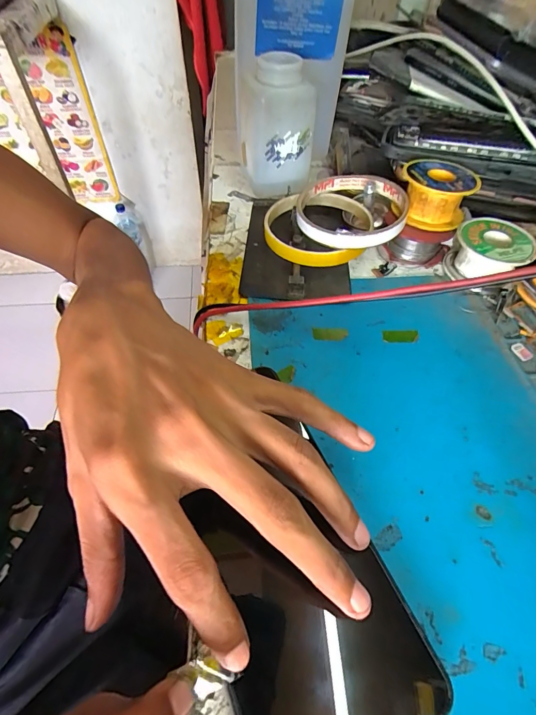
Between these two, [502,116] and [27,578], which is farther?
[27,578]

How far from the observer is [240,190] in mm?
343

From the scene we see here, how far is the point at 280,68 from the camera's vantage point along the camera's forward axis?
0.890 feet

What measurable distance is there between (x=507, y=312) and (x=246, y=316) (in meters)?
0.180

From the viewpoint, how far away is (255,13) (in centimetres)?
31.0

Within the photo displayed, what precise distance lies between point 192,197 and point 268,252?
1275 millimetres

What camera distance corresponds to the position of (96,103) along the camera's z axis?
1.173 metres

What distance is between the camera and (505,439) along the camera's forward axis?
0.201 metres

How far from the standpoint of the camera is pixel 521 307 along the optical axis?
0.260 metres

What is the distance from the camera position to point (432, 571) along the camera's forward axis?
0.163 m

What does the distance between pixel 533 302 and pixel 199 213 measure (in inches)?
53.93

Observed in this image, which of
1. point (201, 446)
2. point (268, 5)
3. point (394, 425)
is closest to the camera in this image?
point (201, 446)

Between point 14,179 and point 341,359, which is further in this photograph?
point 14,179

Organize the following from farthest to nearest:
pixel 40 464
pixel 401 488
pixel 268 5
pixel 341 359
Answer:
pixel 40 464, pixel 268 5, pixel 341 359, pixel 401 488

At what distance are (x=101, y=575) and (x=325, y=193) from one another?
29.6 centimetres

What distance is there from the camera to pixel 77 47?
1080 mm

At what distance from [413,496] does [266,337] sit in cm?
12.3

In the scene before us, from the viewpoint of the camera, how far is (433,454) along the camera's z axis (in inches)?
7.72

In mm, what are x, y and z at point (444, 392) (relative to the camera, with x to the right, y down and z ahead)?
(104, 20, 217)

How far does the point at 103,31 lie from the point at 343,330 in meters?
1.328

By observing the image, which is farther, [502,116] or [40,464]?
[40,464]

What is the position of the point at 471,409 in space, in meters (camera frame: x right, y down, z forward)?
(0.116, 0.030, 0.211)

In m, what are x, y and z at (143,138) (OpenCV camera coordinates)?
(-0.423, -0.744, 1.263)
